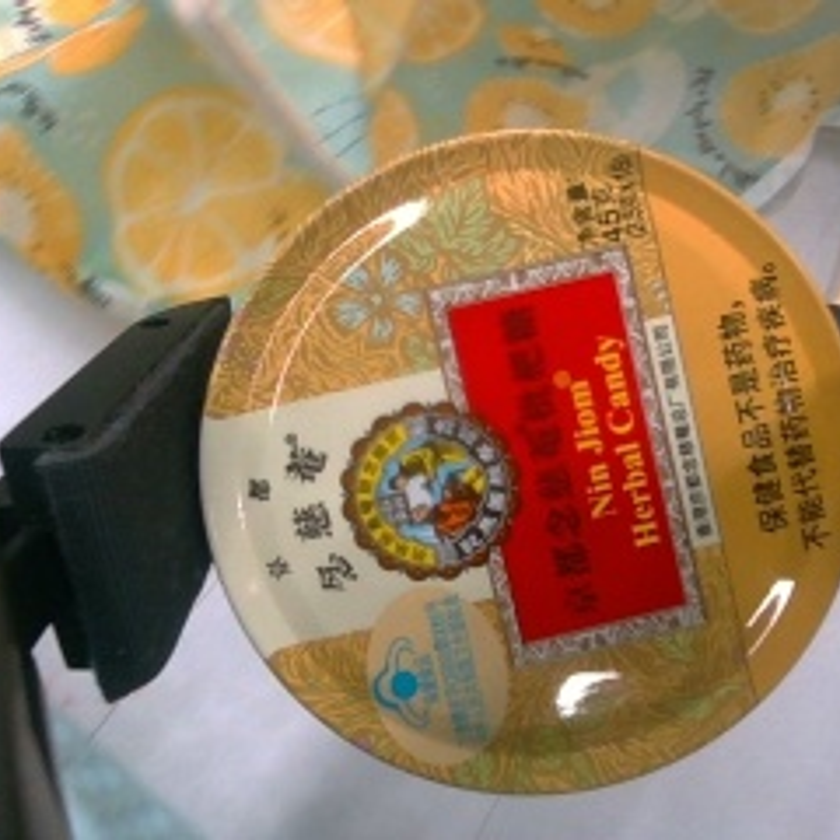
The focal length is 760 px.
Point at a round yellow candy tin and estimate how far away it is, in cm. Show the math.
Location: (533, 425)
Opposite edges: (530, 134), (530, 789)
Size in pixels = 789 − 134 = 655 px
Actual size ≈ 6.1 cm
Depth = focal length × actual size / size in pixels = 760 × 6.1 / 655 = 7.1 cm
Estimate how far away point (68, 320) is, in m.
0.219
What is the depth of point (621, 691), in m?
0.071
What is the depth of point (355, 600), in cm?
7.0
